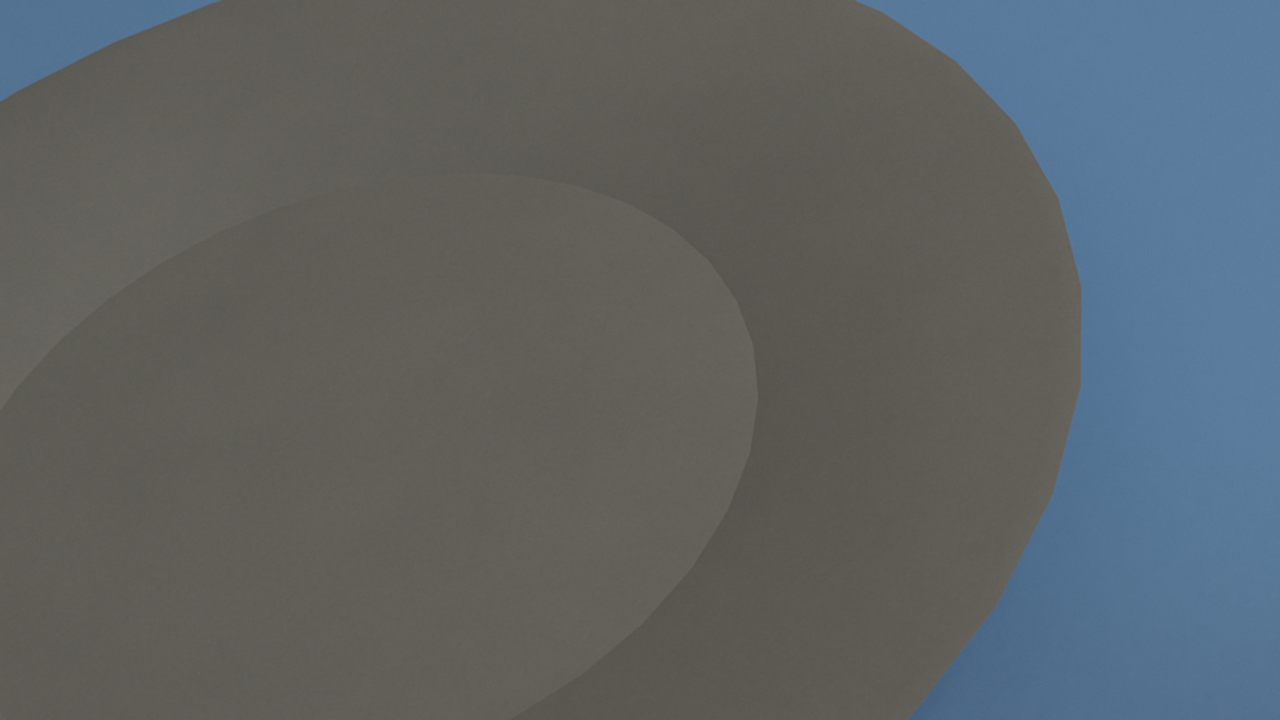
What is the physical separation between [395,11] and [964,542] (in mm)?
158

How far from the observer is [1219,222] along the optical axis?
31.5 cm

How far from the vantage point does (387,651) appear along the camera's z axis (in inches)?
11.19

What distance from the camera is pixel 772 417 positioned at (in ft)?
0.98

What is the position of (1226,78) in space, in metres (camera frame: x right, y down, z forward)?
(0.088, -0.042, 0.337)

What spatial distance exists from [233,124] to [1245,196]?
0.16 meters

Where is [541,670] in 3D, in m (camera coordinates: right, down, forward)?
(-0.012, 0.038, 0.277)

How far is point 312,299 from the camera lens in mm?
339

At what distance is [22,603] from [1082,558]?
0.14 metres

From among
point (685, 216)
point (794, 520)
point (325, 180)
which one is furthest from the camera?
point (325, 180)

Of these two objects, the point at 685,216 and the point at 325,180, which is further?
the point at 325,180

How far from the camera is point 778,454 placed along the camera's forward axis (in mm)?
292

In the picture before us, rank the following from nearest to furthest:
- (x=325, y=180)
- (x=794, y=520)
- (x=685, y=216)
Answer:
(x=794, y=520) < (x=685, y=216) < (x=325, y=180)

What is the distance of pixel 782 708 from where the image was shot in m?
0.25

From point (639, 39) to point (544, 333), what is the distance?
0.06m

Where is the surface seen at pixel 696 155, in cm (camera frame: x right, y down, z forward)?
(0.9, -3.1, 33.8)

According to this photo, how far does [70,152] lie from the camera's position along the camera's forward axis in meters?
0.37

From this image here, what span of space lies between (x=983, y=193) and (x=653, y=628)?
0.255 ft

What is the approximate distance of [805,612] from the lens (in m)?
0.26

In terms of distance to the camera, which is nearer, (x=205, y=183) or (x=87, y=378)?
(x=87, y=378)

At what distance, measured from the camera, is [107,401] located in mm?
332

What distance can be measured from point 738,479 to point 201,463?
79mm
